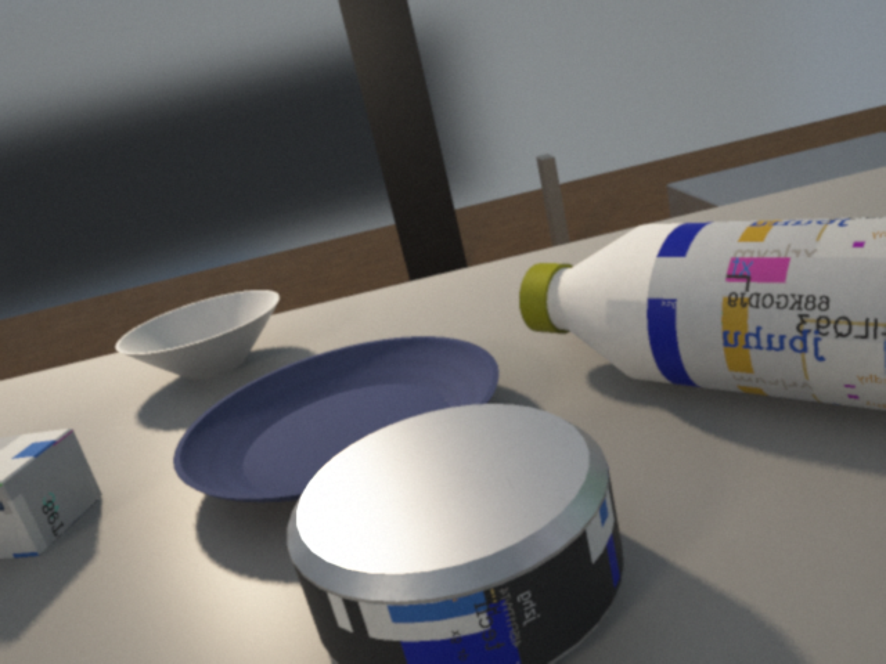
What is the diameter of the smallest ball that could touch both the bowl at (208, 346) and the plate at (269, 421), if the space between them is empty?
4.9cm.
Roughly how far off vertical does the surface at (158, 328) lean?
43°.
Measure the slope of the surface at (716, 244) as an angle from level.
24°.
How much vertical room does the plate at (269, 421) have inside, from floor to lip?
1.4cm.
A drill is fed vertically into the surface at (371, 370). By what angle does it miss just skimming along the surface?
60°.
